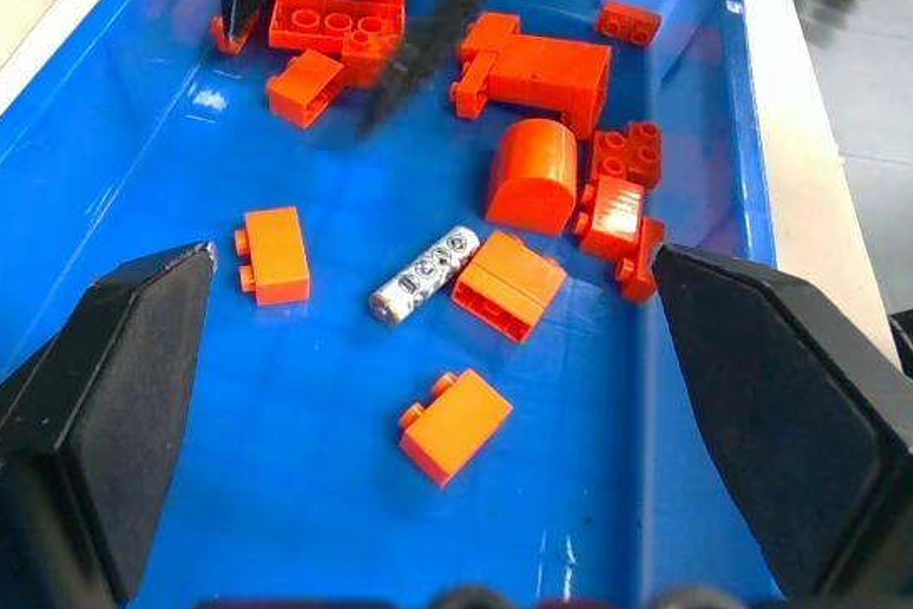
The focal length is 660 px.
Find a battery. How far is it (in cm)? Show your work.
Position in the image: (423, 276)
Edges: (377, 316), (474, 232)
Apparent size = √((474 - 377)² + (316 - 232)²) = 128 px
True size ≈ 4.6 cm
Distance = focal length · true size / apparent size = 660 · 4.6 / 128 = 23.7 cm
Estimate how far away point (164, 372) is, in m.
0.08
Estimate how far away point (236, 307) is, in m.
0.22
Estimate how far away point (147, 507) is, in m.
0.07
